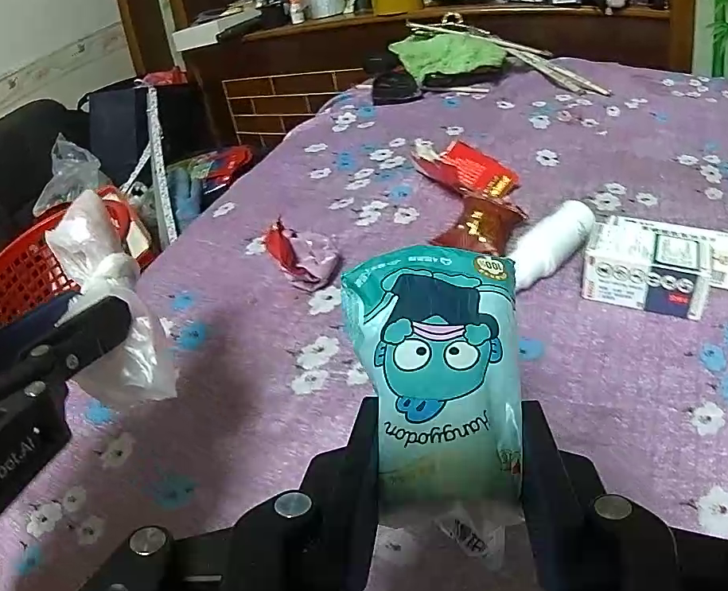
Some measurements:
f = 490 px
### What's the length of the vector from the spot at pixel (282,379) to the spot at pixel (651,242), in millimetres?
About 230 millimetres.

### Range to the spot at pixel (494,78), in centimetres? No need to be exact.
Depth: 64 centimetres.

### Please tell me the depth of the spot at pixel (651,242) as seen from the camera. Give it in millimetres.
Maybe 250 millimetres.

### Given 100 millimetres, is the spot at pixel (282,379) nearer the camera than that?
No.

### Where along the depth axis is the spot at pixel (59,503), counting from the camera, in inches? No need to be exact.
Maybe 9 inches.

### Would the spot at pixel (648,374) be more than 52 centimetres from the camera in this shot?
No.

